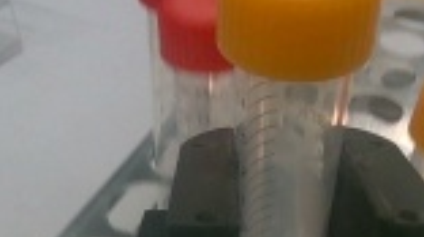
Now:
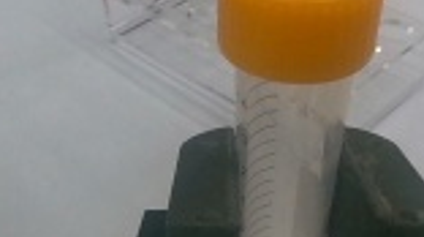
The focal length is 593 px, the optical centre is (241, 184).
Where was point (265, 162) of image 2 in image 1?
moved
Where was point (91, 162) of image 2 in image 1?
out of view
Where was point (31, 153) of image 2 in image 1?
out of view
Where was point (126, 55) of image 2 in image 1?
out of view
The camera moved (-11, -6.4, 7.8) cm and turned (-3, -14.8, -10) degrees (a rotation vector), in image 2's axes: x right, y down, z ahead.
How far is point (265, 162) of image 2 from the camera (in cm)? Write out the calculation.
In image 1: it moved, so can't triangulate
Depth ≈ 8.0 cm
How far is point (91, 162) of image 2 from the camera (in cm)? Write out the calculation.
In image 1: out of view, so can't triangulate
Depth ≈ 26.3 cm
